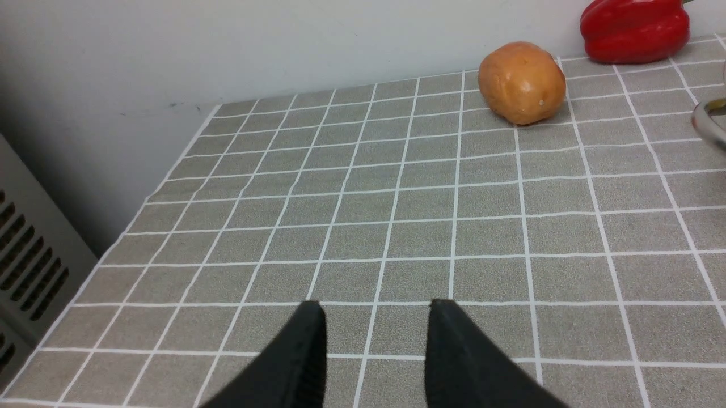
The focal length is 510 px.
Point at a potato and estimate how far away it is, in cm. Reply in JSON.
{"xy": [522, 81], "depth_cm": 40.2}
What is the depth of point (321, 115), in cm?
52.6
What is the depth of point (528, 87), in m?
0.400
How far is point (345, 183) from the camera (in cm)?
42.6
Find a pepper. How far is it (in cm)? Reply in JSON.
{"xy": [632, 29], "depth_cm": 44.4}
